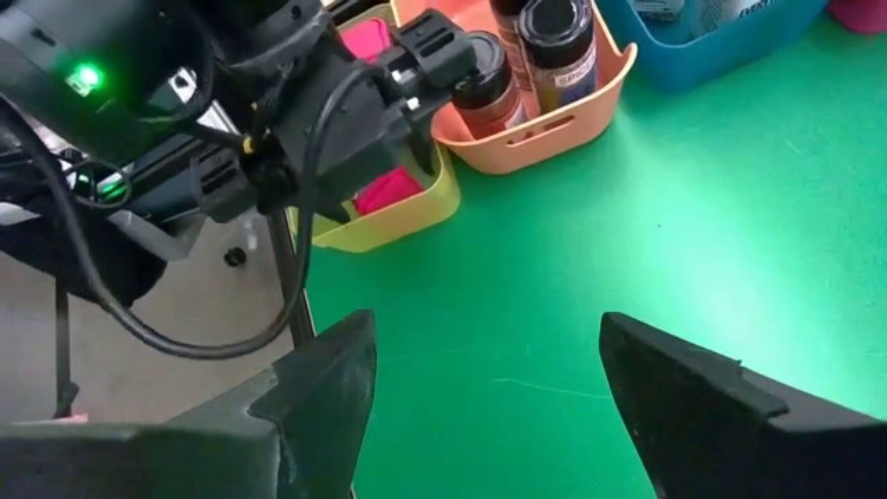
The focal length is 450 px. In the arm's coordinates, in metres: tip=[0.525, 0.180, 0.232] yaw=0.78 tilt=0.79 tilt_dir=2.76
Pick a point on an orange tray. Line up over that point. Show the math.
Orange tray: at (513, 150)
Where the gripper would land: (588, 386)
Gap right in the picture ≈ -0.031 m
Gap up in the picture ≈ 0.158 m
Picture right, in the arm's axes = (cos(yaw), sin(yaw)) = (cos(0.78), sin(0.78)) = (0.711, 0.703)
Picture up, in the arm's axes = (-sin(yaw), cos(yaw)) = (-0.703, 0.711)
Move = gap right * picture right + gap up * picture up = -0.031 * (0.711, 0.703) + 0.158 * (-0.703, 0.711) = (-0.133, 0.091) m
New position = tip + move = (0.525, 0.180) + (-0.133, 0.091) = (0.392, 0.271) m
Distance to move = sqrt((-0.133)^2 + 0.091^2) = 0.161 m
Lined up to begin with (within 0.02 m)? 0.161 >= 0.02, so no
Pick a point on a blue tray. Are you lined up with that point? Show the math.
Blue tray: at (682, 61)
Where the gripper would land: (588, 386)
Gap right in the picture ≈ 0.086 m
Gap up in the picture ≈ 0.203 m
Picture right, in the arm's axes = (cos(yaw), sin(yaw)) = (cos(0.78), sin(0.78)) = (0.711, 0.703)
Picture up, in the arm's axes = (-sin(yaw), cos(yaw)) = (-0.703, 0.711)
Move = gap right * picture right + gap up * picture up = 0.086 * (0.711, 0.703) + 0.203 * (-0.703, 0.711) = (-0.082, 0.205) m
New position = tip + move = (0.525, 0.180) + (-0.082, 0.205) = (0.443, 0.385) m
Distance to move = sqrt((-0.082)^2 + 0.205^2) = 0.221 m
Lined up (within 0.02 m)? 0.221 >= 0.02, so no
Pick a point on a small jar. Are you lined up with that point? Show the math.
Small jar: at (556, 20)
Where the gripper would land: (588, 386)
Gap right in the picture ≈ 0.014 m, after correcting for the viewing angle (in raw pixels, the point is left of the landing spot)
Gap up in the picture ≈ 0.199 m
Picture right, in the arm's axes = (cos(yaw), sin(yaw)) = (cos(0.78), sin(0.78)) = (0.711, 0.703)
Picture up, in the arm's axes = (-sin(yaw), cos(yaw)) = (-0.703, 0.711)
Move = gap right * picture right + gap up * picture up = 0.014 * (0.711, 0.703) + 0.199 * (-0.703, 0.711) = (-0.130, 0.151) m
New position = tip + move = (0.525, 0.180) + (-0.130, 0.151) = (0.395, 0.331) m
Distance to move = sqrt((-0.130)^2 + 0.151^2) = 0.199 m
Lined up (within 0.02 m)? 0.199 >= 0.02, so no
